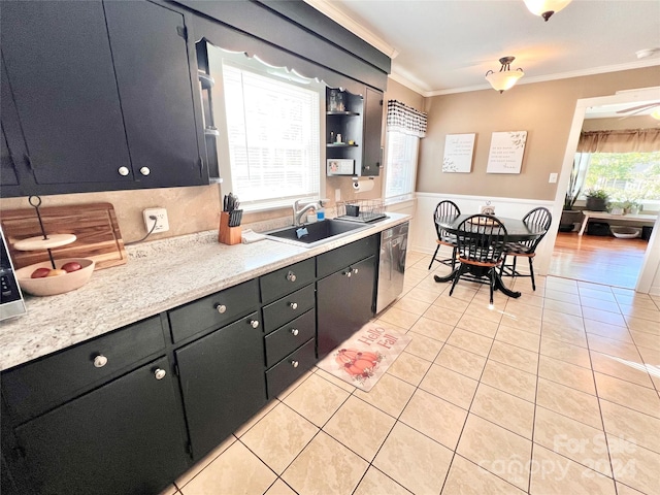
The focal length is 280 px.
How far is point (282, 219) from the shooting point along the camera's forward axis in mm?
2250

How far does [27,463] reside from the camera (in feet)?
2.67

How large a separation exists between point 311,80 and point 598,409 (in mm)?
2962

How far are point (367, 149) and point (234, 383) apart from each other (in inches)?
84.0

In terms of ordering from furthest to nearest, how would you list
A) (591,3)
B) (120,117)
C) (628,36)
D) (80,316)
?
(628,36) → (591,3) → (120,117) → (80,316)

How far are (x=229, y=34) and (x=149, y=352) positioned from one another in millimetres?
1474

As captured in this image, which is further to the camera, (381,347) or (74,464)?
(381,347)

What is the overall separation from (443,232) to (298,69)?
261 centimetres

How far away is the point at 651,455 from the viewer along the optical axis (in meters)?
1.41

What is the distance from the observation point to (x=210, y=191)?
1778 millimetres

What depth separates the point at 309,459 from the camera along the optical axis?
1395 mm

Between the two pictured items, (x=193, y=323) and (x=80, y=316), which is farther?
(x=193, y=323)

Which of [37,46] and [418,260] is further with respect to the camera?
[418,260]

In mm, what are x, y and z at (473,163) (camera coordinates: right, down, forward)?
(1996, -1166, 3934)

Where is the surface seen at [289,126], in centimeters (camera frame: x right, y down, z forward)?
(-33, -97, 227)

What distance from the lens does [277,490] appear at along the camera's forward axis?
4.14 feet

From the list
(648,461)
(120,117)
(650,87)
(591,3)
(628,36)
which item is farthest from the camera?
(650,87)

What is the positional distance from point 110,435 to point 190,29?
5.34 ft

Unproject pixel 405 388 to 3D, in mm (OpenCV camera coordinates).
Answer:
(490, 911, 1834)

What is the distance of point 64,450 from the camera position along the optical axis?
88 cm

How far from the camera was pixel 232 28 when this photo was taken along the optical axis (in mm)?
1394

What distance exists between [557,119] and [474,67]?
1.23 meters

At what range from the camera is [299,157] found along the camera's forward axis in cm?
243
